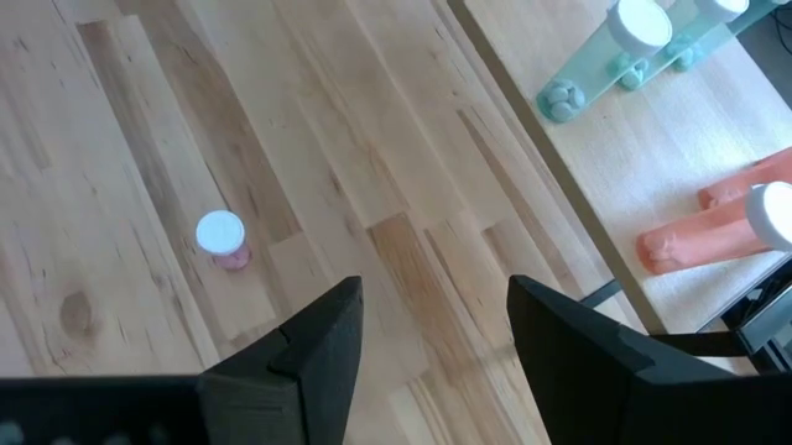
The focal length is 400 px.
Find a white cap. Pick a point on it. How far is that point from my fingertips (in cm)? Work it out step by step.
Where the fingertips would meet: pixel (443, 291), depth ≈ 10.9 cm
White cap: pixel (220, 228), depth ≈ 23.6 cm
Forward = object depth - fingertip depth = 23.6 - 10.9 = 12.7 cm
Right of the fingertips ≈ -11.9 cm
Down from the fingertips ≈ -1.6 cm
Distance = √(forward² + right² + down²) = √(12.7² + (-11.9)² + (-1.6)²) = 17.5 cm
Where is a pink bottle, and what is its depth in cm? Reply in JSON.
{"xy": [740, 229], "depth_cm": 15.5}
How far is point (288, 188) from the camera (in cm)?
31.8
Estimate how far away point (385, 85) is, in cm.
37.2
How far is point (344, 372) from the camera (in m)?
0.083
